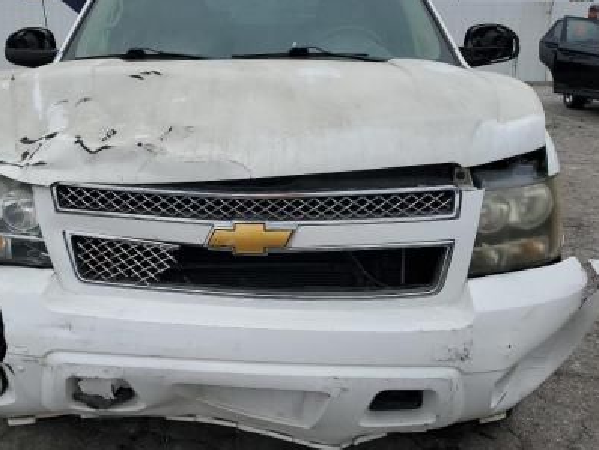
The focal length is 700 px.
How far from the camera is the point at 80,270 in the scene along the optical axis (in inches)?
70.4

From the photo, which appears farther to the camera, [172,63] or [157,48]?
[157,48]

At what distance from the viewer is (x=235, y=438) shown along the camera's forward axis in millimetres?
2462

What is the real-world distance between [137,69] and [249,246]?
0.81 m

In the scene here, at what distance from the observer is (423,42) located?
299 centimetres

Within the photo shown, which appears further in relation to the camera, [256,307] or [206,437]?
[206,437]

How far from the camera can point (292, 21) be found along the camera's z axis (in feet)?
9.88

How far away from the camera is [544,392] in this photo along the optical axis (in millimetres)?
2865

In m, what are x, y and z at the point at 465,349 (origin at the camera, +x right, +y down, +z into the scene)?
(0.40, 0.30, 1.75)

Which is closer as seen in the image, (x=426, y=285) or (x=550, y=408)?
(x=426, y=285)

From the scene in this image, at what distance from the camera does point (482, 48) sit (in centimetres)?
352

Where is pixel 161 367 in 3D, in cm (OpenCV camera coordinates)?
(-33, 34, 168)

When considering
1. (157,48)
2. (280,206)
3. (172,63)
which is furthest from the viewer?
(157,48)

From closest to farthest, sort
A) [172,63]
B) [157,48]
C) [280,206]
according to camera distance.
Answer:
1. [280,206]
2. [172,63]
3. [157,48]

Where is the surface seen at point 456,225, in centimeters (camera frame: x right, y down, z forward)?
(40, 0, 181)

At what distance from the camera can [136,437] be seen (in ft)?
7.96

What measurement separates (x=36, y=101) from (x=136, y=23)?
1.17 meters

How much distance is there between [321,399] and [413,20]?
1968 millimetres

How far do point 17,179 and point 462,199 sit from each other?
113 centimetres

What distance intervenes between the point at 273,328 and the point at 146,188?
467 mm

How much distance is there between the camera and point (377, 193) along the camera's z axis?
1.77m

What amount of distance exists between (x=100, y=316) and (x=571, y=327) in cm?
129

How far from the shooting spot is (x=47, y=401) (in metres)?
1.77
